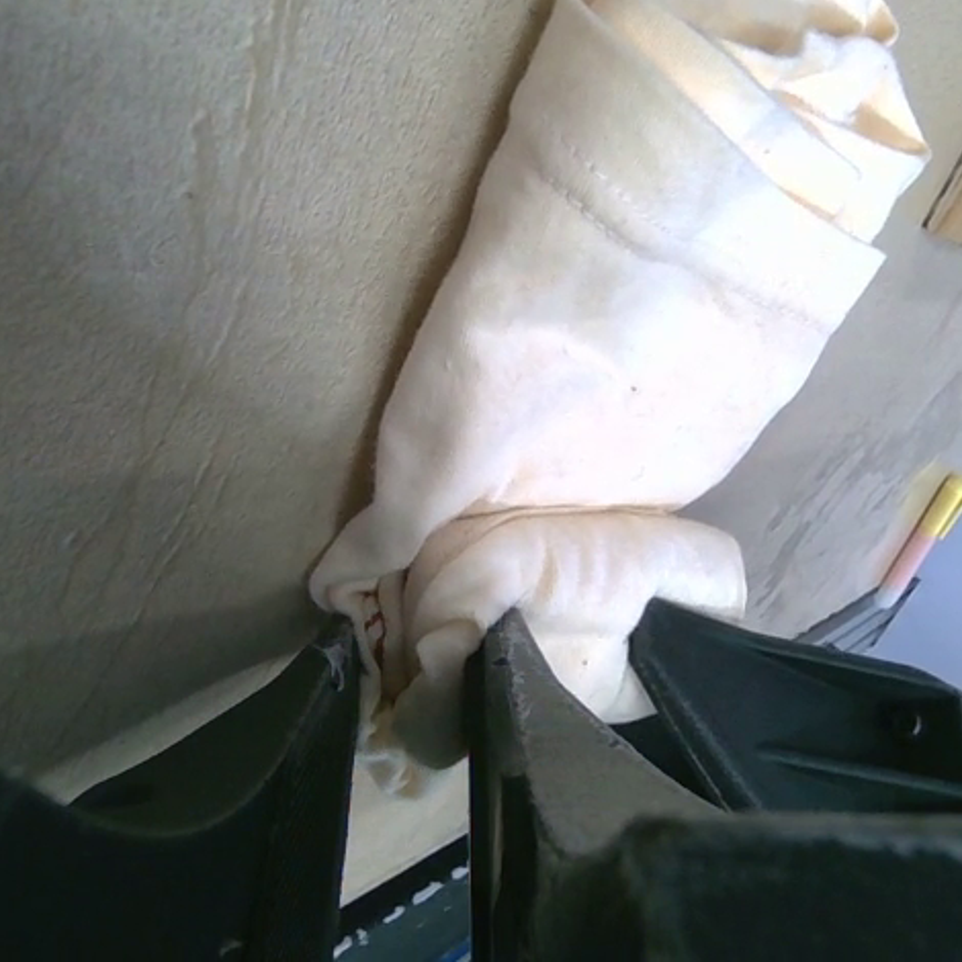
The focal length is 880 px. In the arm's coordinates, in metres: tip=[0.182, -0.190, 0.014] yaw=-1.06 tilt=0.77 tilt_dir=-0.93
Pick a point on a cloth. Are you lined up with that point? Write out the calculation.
Cloth: pixel (711, 154)
Where the gripper would land if lowered straight down: (379, 580)
Error right in the picture: about 0.042 m
Error up in the picture: about 0.073 m
Picture right, in the arm's axes = (cos(yaw), sin(yaw)) = (cos(-1.06), sin(-1.06)) = (0.489, -0.872)
Picture up, in the arm's axes = (-sin(yaw), cos(yaw)) = (0.872, 0.489)
Move = error right * picture right + error up * picture up = 0.042 * (0.489, -0.872) + 0.073 * (0.872, 0.489) = (0.084, -0.001) m
New position = tip + move = (0.182, -0.190) + (0.084, -0.001) = (0.266, -0.191) m
Length of the move = sqrt(0.084^2 + (-0.001)^2) = 0.084 m
Lined up (within 0.02 m)? 0.084 >= 0.02, so no
